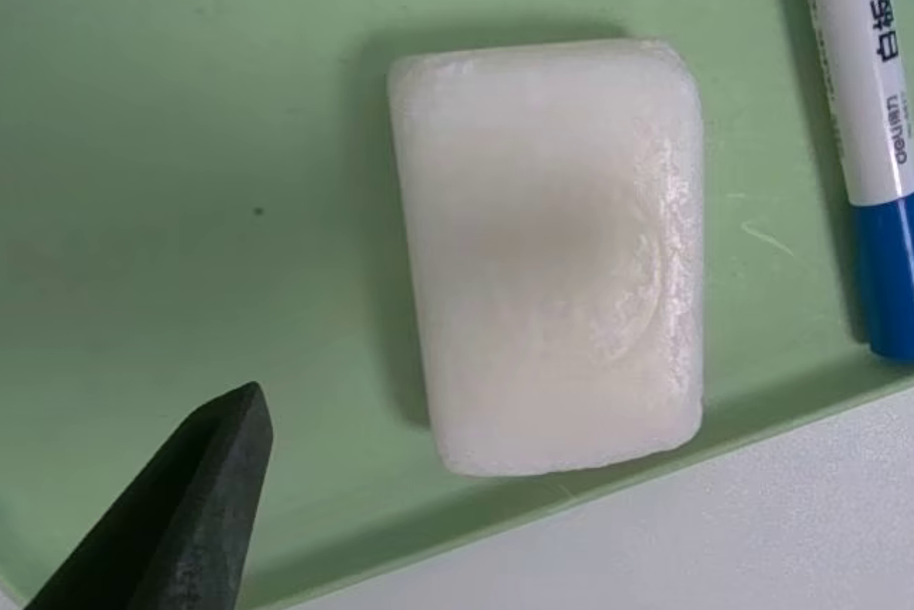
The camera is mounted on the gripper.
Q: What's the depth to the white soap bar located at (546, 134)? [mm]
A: 173mm
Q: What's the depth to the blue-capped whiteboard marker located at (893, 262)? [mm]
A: 204mm
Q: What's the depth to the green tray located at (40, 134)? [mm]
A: 186mm
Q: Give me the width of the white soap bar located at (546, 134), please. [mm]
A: 59mm
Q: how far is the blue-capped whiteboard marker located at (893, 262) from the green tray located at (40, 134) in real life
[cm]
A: 18.3cm
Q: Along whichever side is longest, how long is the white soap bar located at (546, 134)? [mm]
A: 84mm
